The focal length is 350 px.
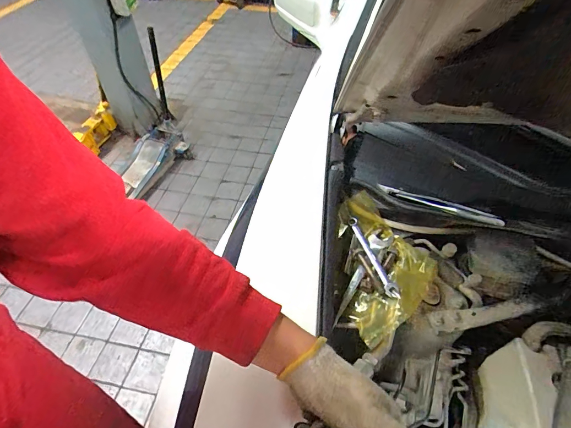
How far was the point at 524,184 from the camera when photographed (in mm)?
569

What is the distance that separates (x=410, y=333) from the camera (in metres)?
0.504

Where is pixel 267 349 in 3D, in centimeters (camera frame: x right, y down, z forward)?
(-1.9, 14.2, 36.7)

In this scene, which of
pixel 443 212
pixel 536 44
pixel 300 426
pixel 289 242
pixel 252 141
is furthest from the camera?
pixel 252 141

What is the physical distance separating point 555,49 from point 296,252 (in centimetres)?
144.9

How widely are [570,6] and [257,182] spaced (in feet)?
6.715

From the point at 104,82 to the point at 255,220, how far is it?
4.696ft

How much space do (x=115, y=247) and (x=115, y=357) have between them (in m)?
1.402

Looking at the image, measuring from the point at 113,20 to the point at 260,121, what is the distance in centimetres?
112.9

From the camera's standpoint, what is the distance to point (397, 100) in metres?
0.449

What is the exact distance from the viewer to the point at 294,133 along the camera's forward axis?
1438 millimetres

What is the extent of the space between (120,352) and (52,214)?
4.754 ft

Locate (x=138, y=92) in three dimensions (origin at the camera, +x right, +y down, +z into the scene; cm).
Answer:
(-97.7, -80.9, 235.8)

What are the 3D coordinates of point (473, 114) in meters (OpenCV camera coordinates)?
(0.251, -0.132, 0.456)

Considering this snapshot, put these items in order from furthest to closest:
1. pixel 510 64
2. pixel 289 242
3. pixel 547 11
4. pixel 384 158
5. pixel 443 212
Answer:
pixel 289 242 > pixel 384 158 > pixel 443 212 > pixel 510 64 > pixel 547 11

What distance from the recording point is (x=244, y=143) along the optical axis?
2.534 m

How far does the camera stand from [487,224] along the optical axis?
0.532m

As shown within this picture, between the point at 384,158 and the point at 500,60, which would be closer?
the point at 500,60

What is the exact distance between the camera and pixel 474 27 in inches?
9.68

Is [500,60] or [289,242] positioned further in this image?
[289,242]

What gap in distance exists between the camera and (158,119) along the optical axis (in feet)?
8.024

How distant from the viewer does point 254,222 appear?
5.840 feet

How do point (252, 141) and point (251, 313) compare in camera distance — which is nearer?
point (251, 313)
